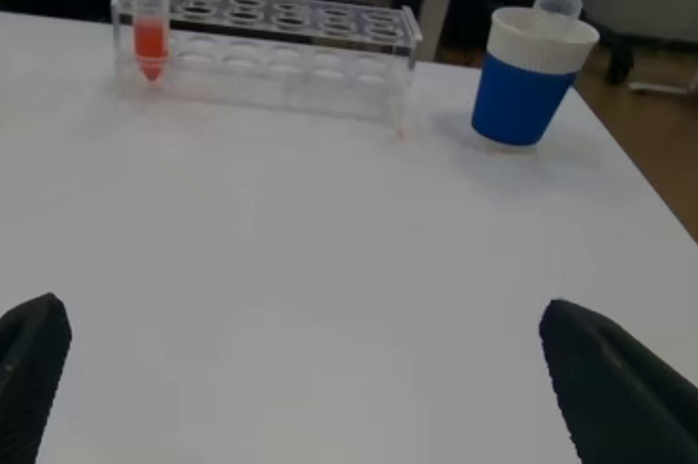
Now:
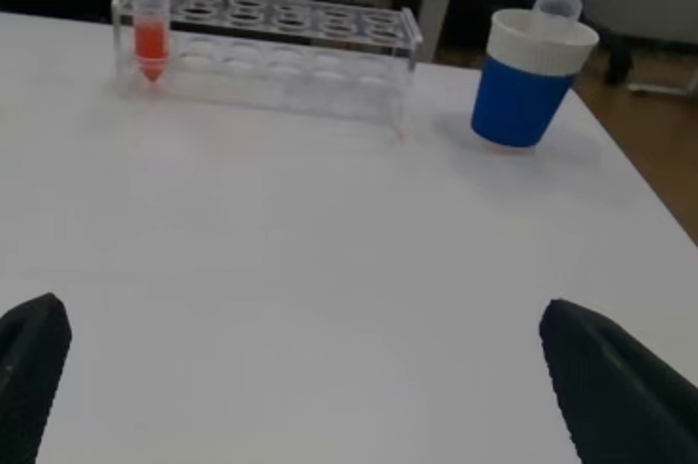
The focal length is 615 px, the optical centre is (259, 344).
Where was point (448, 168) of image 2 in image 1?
[448, 167]
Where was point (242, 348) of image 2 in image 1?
[241, 347]
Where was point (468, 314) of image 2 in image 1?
[468, 312]
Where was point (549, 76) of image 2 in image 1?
[550, 74]
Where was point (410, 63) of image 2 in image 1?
[410, 61]
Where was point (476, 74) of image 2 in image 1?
[476, 73]
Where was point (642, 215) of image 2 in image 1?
[643, 214]
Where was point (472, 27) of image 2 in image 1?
[472, 25]
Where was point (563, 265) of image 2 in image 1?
[563, 263]
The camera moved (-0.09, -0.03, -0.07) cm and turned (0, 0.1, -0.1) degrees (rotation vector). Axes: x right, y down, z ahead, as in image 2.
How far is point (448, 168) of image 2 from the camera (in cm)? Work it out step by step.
In image 1: (448, 167)
Lens distortion: small
Without the rotation = (448, 167) rotated by (0, -0.1, 0.1) degrees = (447, 167)
Shift in x = 447 − 448 = -1 px, too small to triangulate
Depth ≈ 46.7 cm
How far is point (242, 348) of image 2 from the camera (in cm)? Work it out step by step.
In image 1: (241, 347)
Lens distortion: small
Without the rotation = (241, 347) rotated by (0, -0.1, 0.1) degrees = (240, 347)
Shift in x = 240 − 242 = -2 px, too small to triangulate
Depth ≈ 30.9 cm
